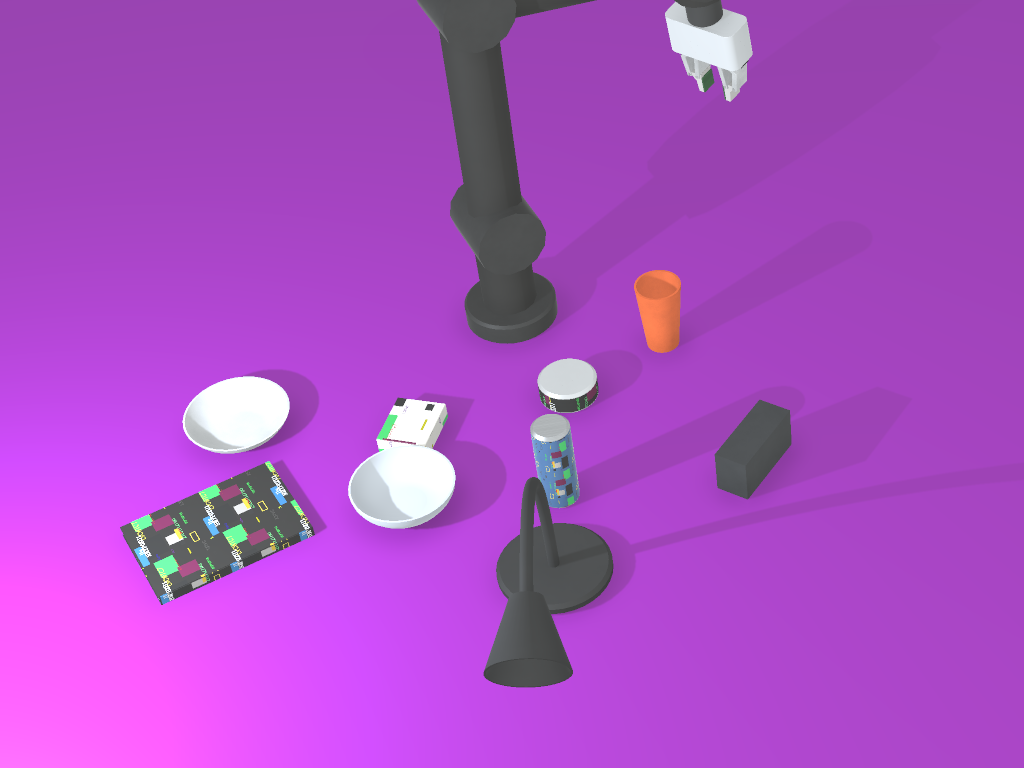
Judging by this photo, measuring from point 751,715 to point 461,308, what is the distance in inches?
35.36

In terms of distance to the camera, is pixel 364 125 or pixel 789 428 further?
pixel 364 125

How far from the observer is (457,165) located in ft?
11.427

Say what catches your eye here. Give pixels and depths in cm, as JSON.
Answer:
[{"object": "bowl", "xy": [236, 414], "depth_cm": 309.2}]

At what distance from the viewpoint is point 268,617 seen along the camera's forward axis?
9.168 ft

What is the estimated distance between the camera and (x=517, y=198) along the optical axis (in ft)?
9.893

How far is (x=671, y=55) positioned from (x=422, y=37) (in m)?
0.458

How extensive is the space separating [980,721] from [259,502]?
3.355 feet

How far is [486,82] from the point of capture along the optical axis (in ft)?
9.392

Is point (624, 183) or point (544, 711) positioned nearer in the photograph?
point (544, 711)

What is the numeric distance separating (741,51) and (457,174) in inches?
25.64

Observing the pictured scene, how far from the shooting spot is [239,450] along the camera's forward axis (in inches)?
117.90

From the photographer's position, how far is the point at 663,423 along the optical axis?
117.02 inches

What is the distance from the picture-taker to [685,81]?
3578mm

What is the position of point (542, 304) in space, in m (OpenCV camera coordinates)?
(0.045, -0.118, 3.141)

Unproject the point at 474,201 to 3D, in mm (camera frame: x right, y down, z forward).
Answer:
(-53, -258, 3003)

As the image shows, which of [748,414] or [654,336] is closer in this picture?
[748,414]

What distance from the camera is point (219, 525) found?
291.0cm
